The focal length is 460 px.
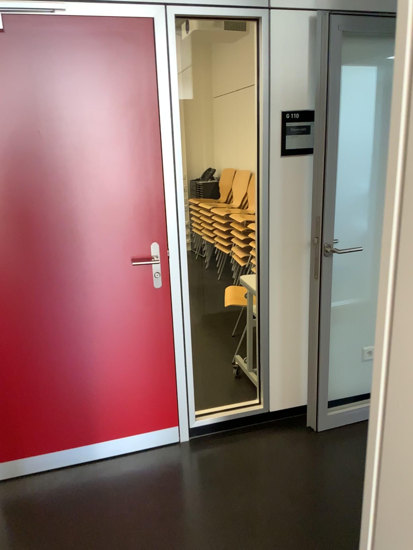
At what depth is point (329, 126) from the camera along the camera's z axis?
86.5 inches

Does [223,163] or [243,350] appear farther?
[223,163]

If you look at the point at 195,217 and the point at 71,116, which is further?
the point at 195,217

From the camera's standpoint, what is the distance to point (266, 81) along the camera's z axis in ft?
7.10

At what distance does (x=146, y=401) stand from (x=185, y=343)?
371mm

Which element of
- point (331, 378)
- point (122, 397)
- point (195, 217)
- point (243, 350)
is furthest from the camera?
point (195, 217)

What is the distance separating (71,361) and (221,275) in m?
2.70

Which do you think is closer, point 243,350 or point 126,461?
point 126,461

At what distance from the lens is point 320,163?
224 cm

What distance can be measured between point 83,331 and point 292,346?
1134mm

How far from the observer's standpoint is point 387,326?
754mm

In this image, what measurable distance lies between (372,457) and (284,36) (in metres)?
1.88

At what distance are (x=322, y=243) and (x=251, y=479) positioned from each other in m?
1.23

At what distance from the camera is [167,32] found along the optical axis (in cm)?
192

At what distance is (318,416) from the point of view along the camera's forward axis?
8.31 ft

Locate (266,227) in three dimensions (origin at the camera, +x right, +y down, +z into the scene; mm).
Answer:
(311, -210, 2330)

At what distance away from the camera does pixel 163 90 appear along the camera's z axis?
1.99m

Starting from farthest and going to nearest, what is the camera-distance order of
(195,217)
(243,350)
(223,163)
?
(195,217) > (223,163) > (243,350)

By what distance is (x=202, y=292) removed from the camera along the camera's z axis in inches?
181

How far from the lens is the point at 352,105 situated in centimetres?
229

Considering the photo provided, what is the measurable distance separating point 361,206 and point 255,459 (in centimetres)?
144

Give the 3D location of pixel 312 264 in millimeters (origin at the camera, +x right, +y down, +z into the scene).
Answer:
(558, -25, 2402)

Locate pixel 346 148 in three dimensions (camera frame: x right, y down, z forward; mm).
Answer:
(717, -616, 2332)
